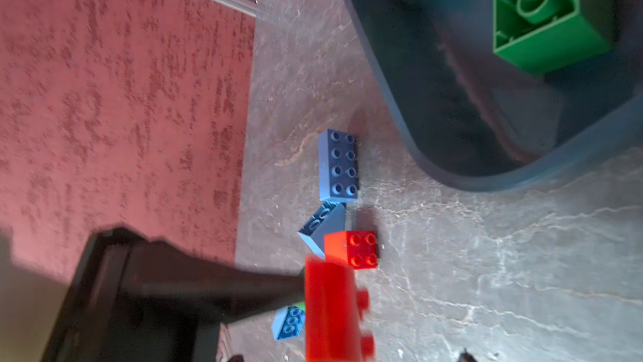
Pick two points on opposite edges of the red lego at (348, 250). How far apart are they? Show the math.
True span ≈ 4.9 cm
Edges: (324, 250), (377, 250)
Span in pixels = 377 - 324 = 53 px
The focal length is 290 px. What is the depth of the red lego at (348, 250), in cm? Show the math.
Distance = focal length · true span / span in pixels = 290 · 4.9 / 53 = 26.8 cm
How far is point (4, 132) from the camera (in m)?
0.49
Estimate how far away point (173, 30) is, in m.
0.60
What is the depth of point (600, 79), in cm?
13.1
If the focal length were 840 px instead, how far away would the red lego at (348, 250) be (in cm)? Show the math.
Distance = focal length · true span / span in pixels = 840 · 4.9 / 53 = 77.7 cm
